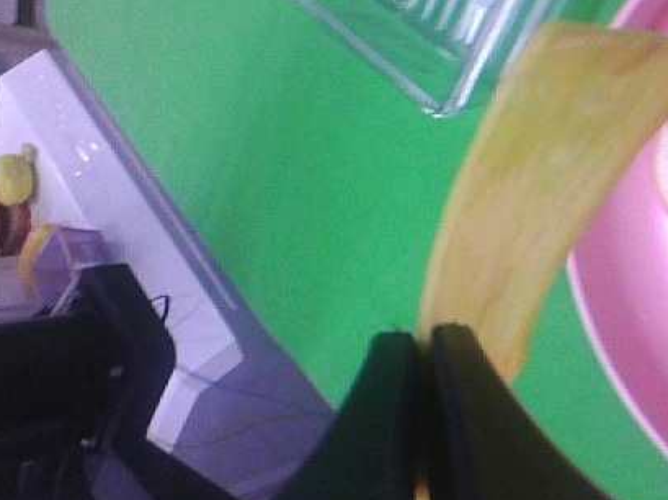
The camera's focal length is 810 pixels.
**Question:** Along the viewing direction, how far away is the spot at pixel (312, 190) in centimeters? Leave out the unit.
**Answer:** 45.8

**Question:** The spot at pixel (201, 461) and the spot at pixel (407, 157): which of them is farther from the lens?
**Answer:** spot at pixel (201, 461)

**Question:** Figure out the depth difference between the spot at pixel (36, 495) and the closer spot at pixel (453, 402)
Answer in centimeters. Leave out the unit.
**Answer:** 52.4

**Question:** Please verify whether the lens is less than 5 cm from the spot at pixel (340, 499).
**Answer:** no

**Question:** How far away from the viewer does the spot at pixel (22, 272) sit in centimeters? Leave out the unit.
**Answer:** 125.1

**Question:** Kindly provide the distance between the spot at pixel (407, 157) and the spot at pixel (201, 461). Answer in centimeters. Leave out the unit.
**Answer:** 85.4

